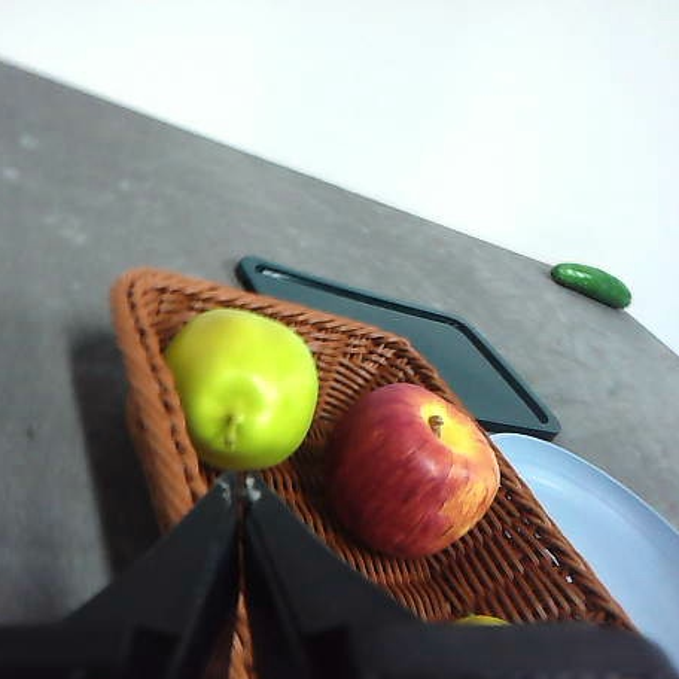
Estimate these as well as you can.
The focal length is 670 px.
In this view, are the fingertips located to the left of the plate at (651, 569)? Return JSON. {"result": true}
Should a helper move the basket at (512, 569) left or right, as seen here, to put it in line with the gripper? Return JSON. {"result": "left"}
In terms of the image's left and right, which way does the green fruit at (244, 368) go to reach the basket at (512, 569)? Return JSON. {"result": "right"}
Looking at this image, if the gripper moves 0.2m forward, will the fingertips stop short of the green fruit at (244, 368)? Return JSON. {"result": false}
Down or up: in the picture, where is the basket at (512, 569) compared with the green fruit at (244, 368)? Return JSON. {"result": "down"}
With respect to the camera, is the plate at (651, 569) moved farther or closer when it's brought to the basket at (512, 569)? Return JSON. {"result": "closer"}
